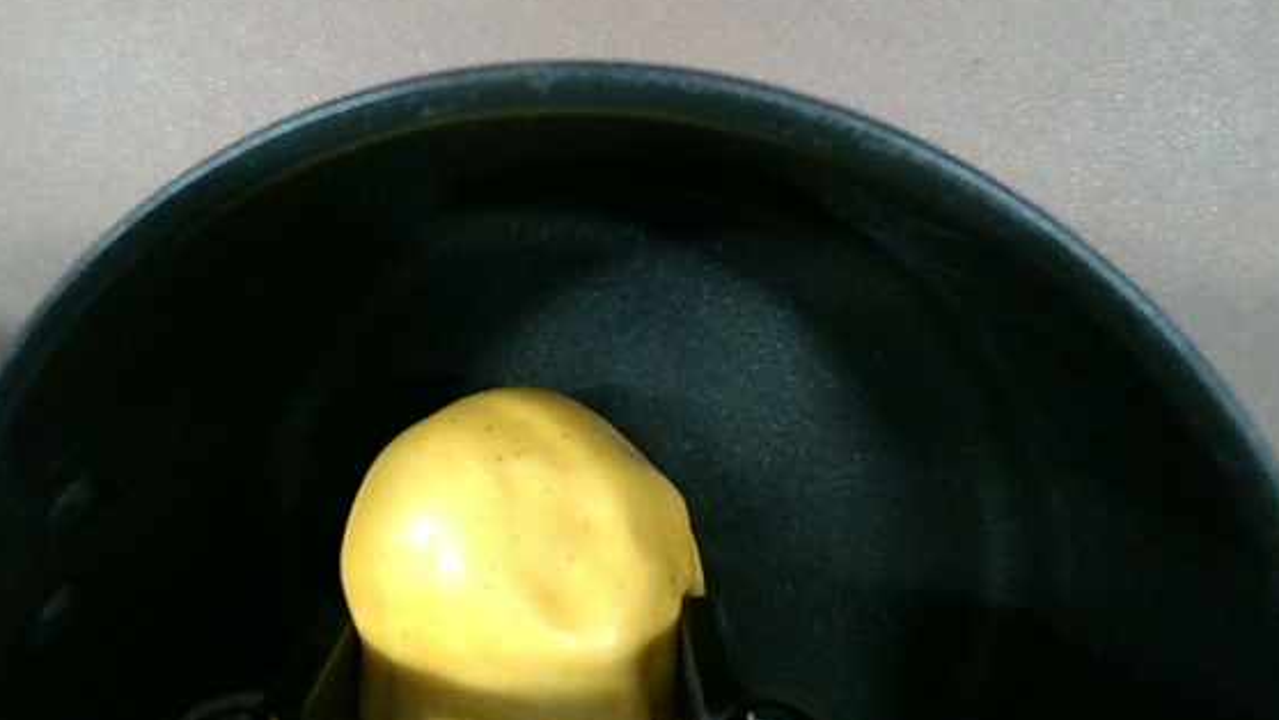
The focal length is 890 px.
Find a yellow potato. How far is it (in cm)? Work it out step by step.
Position in the image: (521, 567)
Endpoints: (356, 625), (675, 625)
Apparent size = 675 - 356 = 319 px
Actual size ≈ 5.0 cm
Depth = focal length × actual size / apparent size = 890 × 5.0 / 319 = 13.9 cm
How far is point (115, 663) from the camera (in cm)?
14.3
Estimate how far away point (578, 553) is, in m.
0.136
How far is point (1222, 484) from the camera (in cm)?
9.0
